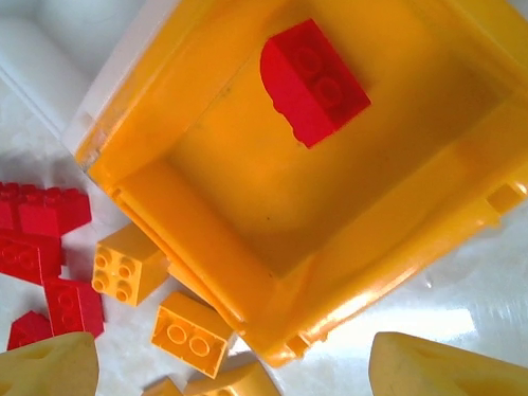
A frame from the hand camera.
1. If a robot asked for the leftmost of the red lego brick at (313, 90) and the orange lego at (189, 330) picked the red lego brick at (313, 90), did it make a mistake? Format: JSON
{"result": "yes"}
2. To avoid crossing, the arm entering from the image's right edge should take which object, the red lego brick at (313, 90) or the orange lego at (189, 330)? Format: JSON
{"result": "the red lego brick"}
